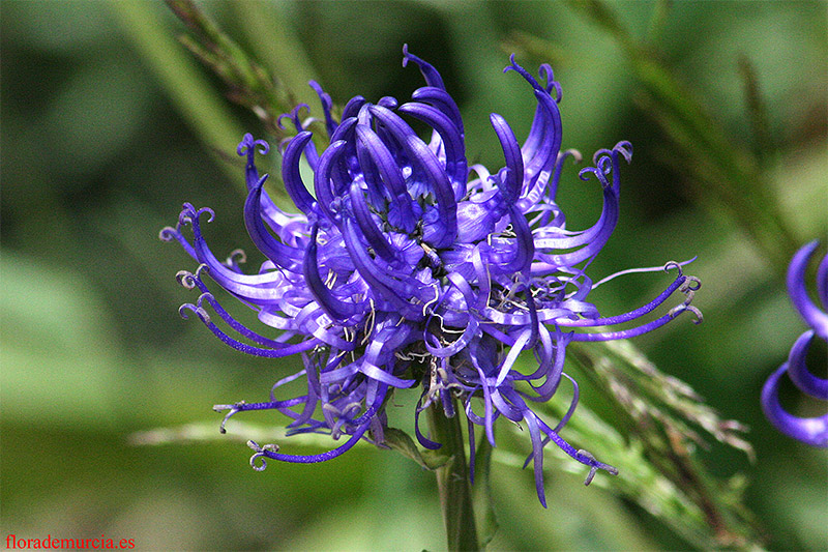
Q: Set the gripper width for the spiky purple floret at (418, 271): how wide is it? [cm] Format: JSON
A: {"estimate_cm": 2.9}
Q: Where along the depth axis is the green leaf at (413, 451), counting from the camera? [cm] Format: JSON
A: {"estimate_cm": 5.9}
